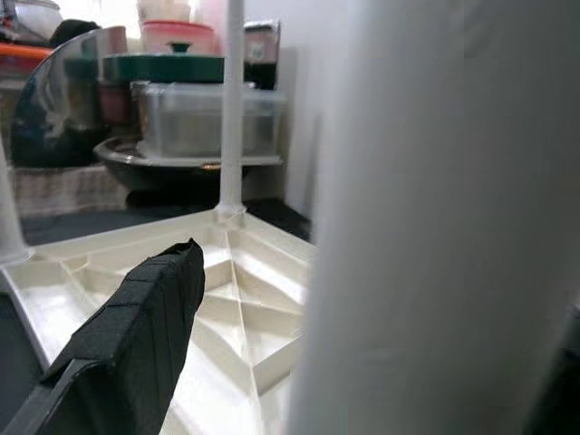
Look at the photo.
what is distance of the spot at (17,291) to the camera
No need to be exact. -> 15 in
In terms of depth, which comes first from the camera: the spot at (275,25) or the spot at (454,227)? -> the spot at (454,227)
dist the spot at (275,25) to the spot at (437,69)? No need to be exact. -> 30 in
